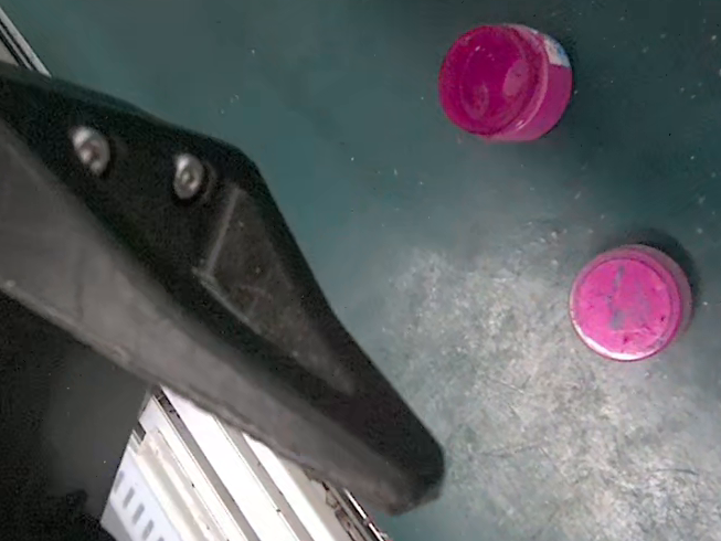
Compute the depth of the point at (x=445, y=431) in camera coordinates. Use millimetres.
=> 291
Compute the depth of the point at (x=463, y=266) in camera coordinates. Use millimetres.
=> 283
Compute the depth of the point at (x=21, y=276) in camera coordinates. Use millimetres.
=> 95
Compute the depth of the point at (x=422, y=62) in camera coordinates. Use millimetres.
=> 289
